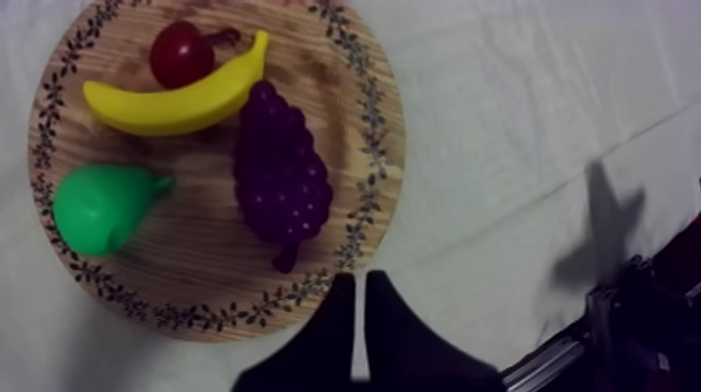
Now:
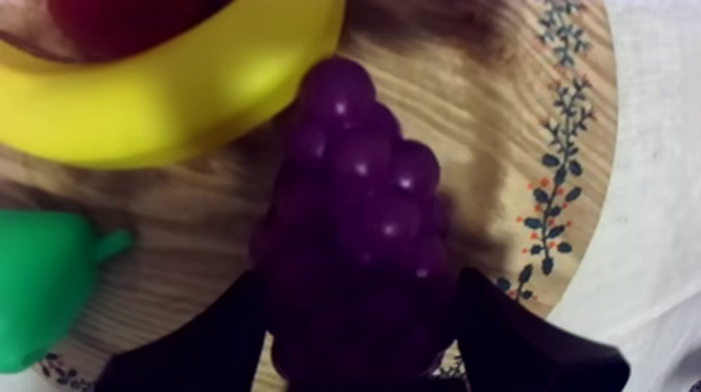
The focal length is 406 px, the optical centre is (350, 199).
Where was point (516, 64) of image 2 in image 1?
[338, 78]
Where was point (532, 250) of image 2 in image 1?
[371, 165]
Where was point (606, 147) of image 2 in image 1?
[396, 107]
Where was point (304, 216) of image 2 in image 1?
[253, 130]
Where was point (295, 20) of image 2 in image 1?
[245, 69]
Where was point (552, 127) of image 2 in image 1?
[363, 102]
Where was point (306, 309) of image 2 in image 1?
[256, 164]
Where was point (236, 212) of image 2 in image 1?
[224, 162]
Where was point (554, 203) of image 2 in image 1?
[375, 139]
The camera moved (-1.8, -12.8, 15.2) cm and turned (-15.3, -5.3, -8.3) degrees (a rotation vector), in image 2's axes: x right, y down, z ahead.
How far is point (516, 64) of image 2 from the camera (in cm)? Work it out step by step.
Same point in image 1: (338, 78)
Lens distortion: too large to triangulate
Depth by eye ≈ 12.5 cm
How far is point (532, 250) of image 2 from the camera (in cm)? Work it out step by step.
Same point in image 1: (371, 165)
Lens distortion: too large to triangulate
Depth by eye ≈ 15.2 cm
